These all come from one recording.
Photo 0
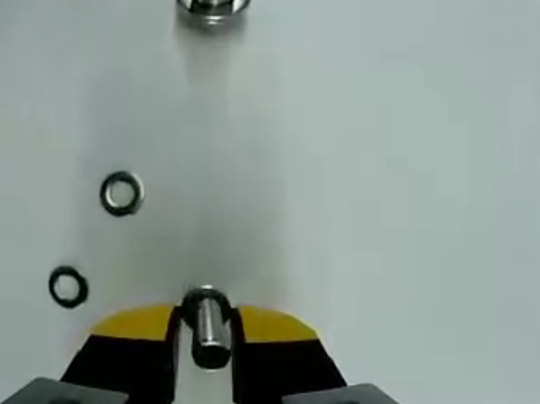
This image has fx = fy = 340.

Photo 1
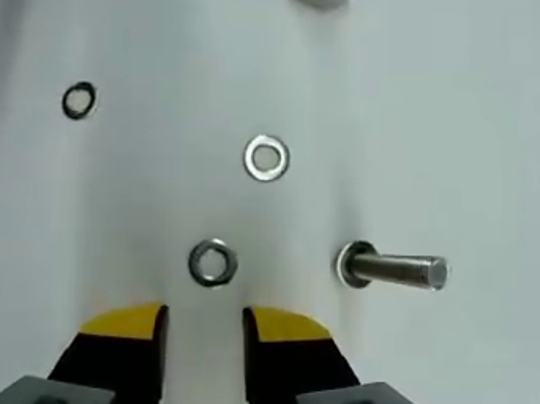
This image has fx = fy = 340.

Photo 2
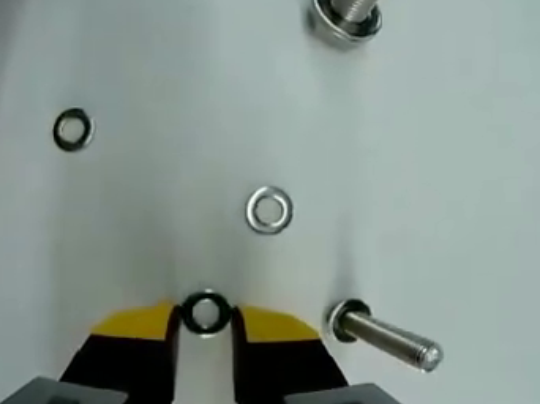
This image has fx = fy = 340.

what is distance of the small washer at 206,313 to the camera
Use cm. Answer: approx. 12.7 cm
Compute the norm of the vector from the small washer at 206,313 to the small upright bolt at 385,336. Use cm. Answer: approx. 6.9 cm
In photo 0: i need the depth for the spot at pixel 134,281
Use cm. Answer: approx. 12.9 cm
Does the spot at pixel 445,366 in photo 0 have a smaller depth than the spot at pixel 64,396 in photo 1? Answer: no
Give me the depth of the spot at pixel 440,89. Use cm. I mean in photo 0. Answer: approx. 17.1 cm
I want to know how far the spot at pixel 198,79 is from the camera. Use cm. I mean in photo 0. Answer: approx. 14.2 cm
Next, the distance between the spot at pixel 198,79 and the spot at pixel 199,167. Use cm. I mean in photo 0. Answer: approx. 4.1 cm
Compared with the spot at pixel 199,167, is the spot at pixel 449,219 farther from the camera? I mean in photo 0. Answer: yes
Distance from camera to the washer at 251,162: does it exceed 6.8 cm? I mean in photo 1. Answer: yes
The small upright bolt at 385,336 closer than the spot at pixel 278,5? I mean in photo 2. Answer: yes
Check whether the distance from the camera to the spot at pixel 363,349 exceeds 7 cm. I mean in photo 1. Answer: yes
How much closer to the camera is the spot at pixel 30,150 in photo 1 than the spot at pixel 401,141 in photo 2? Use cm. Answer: 3.0 cm
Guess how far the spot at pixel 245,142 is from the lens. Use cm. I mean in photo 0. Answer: approx. 14.4 cm
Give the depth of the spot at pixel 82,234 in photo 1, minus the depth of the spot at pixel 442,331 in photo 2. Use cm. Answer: -2.7 cm
